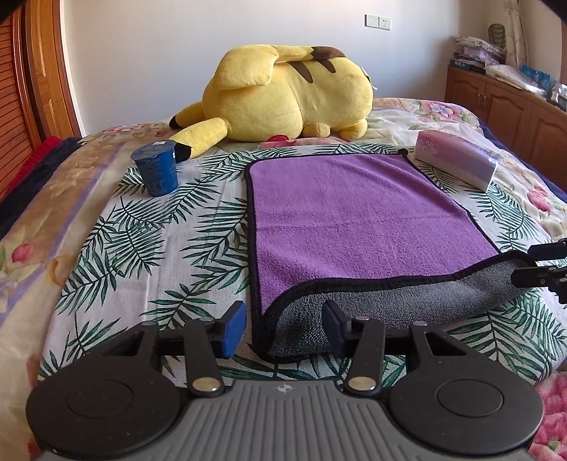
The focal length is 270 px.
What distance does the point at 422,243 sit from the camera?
24.8 cm

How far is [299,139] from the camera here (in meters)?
0.509

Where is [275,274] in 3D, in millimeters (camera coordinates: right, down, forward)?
(-9, 23, 215)

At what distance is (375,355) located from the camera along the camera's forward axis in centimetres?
7.2

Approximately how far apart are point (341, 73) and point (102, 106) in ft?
4.911

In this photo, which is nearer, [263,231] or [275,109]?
[263,231]

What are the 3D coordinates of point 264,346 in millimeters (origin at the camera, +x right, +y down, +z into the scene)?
(-13, 63, 155)

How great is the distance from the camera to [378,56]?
121.4 cm

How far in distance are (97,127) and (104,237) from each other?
156.3 centimetres

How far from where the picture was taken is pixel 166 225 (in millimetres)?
283

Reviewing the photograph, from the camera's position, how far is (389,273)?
0.723 feet

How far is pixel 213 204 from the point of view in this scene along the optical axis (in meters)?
0.313

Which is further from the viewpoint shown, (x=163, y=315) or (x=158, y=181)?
(x=158, y=181)

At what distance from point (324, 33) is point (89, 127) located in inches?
60.50

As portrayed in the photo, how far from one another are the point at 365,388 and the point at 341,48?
5.382 feet

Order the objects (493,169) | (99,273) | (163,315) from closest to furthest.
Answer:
(163,315)
(99,273)
(493,169)

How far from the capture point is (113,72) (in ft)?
3.375

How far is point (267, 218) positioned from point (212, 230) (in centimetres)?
6.0

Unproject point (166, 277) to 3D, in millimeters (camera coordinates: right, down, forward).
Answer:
(-111, 29, 225)

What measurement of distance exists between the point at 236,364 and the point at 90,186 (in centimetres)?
43.4

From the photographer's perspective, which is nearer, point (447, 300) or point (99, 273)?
point (447, 300)

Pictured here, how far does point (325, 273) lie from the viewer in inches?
8.50

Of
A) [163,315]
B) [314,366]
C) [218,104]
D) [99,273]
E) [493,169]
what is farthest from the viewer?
[218,104]
